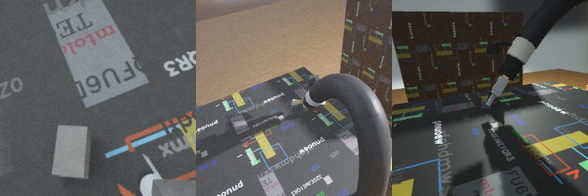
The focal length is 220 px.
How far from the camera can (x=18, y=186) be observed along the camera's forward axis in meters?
0.165

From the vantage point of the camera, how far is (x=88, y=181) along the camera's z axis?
16.3cm

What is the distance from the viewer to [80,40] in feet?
0.699

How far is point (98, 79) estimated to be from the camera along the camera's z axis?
7.68 inches

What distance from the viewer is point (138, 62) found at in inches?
7.80
